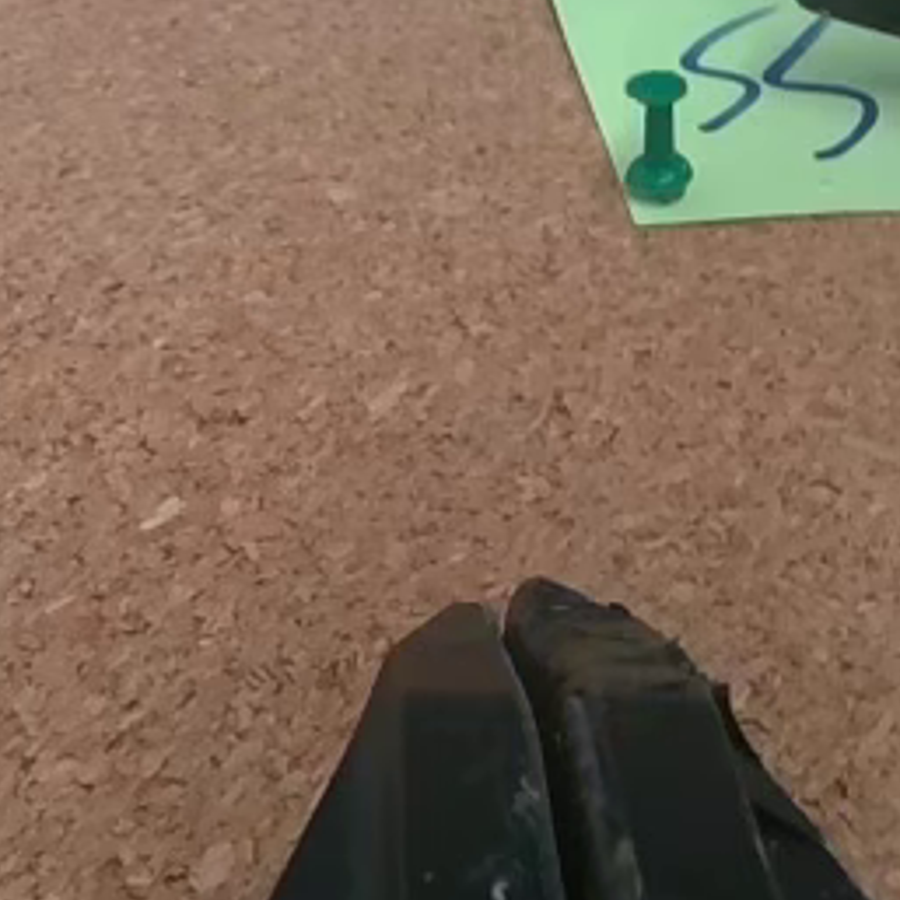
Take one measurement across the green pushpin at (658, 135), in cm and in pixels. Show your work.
Actual size ≈ 1.4 cm
Edge pixels: (658, 71), (658, 201)
Size in pixels = 201 − 71 = 130 px
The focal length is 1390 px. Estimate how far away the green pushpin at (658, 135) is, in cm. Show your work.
Distance from the camera = focal length × actual size / size in pixels = 1390 × 1.4 / 130 = 15.0 cm
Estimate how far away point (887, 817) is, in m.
0.102
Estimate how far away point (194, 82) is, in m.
0.178
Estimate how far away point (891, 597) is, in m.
0.117
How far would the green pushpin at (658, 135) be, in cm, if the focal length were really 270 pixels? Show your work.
Distance from the camera = focal length × actual size / size in pixels = 270 × 1.4 / 130 = 2.9 cm
